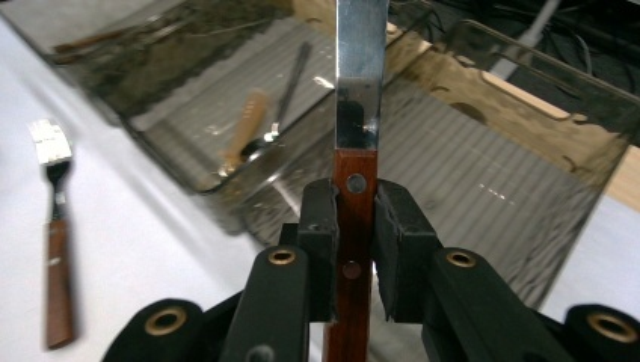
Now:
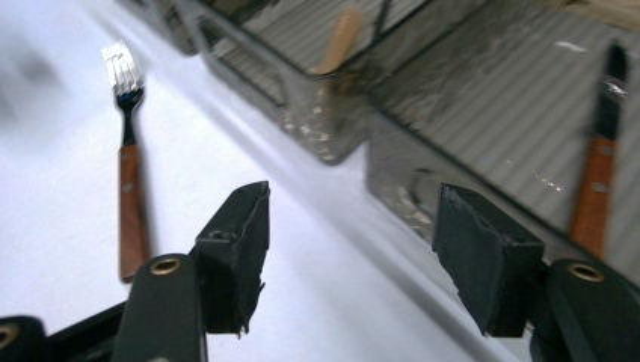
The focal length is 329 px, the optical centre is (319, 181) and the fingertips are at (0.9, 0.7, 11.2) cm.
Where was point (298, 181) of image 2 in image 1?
[207, 251]
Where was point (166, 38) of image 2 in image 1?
[94, 108]
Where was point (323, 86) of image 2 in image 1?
[209, 198]
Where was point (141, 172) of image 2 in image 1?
[67, 245]
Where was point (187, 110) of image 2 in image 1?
[113, 182]
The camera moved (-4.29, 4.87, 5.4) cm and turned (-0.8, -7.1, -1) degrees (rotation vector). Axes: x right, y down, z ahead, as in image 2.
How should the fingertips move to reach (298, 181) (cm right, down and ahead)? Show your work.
Match in image 1: (207, 251)
Lens distortion: small
With the camera's turn undone = (207, 251) rotated by (0.8, 7.1, 1) degrees = (250, 242)
Parallax in y = 242 - 181 = 61 px
Pixels from centre = 242 - 181 = 61 px
Depth = (focal length * move down - pixels from centre * move ahead) / parallax = (329 * 4.87 - 61 * 5.4) / 61 = (1602.23 - 329.4) / 61 = 1272.83 / 61 = 20.9 cm
Right of the camera = (x - centre x) * depth / focal length = (298 - 319) * 20.9 / 329 = -1.3 cm
Down from the camera = (y - centre y) * depth / focal length = (181 - 181) * 20.9 / 329 = 0.0 cm
From the fingertips = (right, down, depth) - fingertips = (-1.3, 0.0, 20.9) - (0.9, 0.7, 11.2) = (-2.2, -0.7, 9.7) cm
Between the fingers? no
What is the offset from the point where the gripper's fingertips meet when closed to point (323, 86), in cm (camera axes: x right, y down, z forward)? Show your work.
Match in image 1: (209, 198)
Lens distortion: small
With the camera's turn undone = (209, 198) rotated by (0.8, 7.1, 1) degrees = (253, 191)
Parallax in y = 191 - 86 = 105 px
Pixels from centre = 191 - 181 = 10 px
Depth = (focal length * move down - pixels from centre * move ahead) / parallax = (329 * 4.87 - 10 * 5.4) / 105 = (1602.23 - 54) / 105 = 1548.23 / 105 = 14.7 cm
Right of the camera = (x - centre x) * depth / focal length = (323 - 319) * 14.7 / 329 = 0.2 cm
Down from the camera = (y - centre y) * depth / focal length = (86 - 181) * 14.7 / 329 = -4.2 cm
From the fingertips = (right, down, depth) - fingertips = (0.2, -4.2, 14.7) - (0.9, 0.7, 11.2) = (-0.7, -4.9, 3.5) cm
Between the fingers? no
